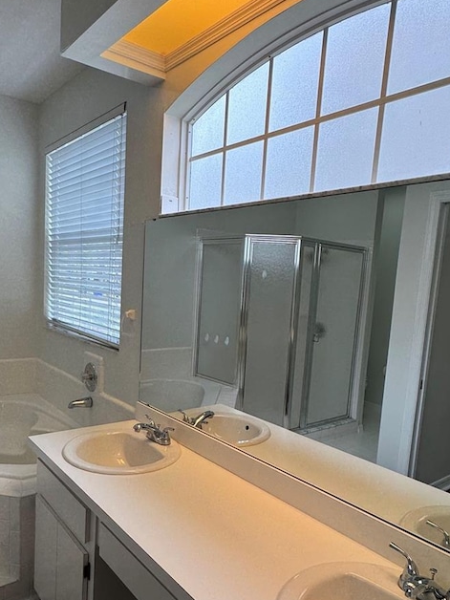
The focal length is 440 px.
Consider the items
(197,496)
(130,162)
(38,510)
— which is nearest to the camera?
(197,496)

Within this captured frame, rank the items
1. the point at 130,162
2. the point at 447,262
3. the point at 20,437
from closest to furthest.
the point at 447,262, the point at 130,162, the point at 20,437

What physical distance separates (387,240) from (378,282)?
11cm

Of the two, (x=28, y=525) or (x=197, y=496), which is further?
(x=28, y=525)

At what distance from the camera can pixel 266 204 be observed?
1.55m

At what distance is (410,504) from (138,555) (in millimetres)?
705

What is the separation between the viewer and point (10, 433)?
2.77m

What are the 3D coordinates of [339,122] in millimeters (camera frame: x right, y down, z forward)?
(351, -542, 1446)

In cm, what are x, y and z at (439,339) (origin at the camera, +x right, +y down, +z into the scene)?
(51, 10, 108)

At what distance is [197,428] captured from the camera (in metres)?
1.75

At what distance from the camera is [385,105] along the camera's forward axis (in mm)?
1334

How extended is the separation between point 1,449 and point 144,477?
1.60m

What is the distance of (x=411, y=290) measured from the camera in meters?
1.14

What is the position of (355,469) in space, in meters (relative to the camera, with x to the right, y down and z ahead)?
(0.36, 0.48, 1.21)

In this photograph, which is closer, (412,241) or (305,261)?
(412,241)

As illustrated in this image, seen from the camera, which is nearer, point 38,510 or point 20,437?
point 38,510

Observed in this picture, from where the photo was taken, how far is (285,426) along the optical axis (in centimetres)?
145

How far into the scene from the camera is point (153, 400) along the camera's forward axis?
6.50 ft

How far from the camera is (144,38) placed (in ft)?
6.20

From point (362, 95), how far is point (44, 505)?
1.81 m

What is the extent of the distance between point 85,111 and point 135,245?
0.99m

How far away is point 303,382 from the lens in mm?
1412

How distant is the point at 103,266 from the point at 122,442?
107 cm
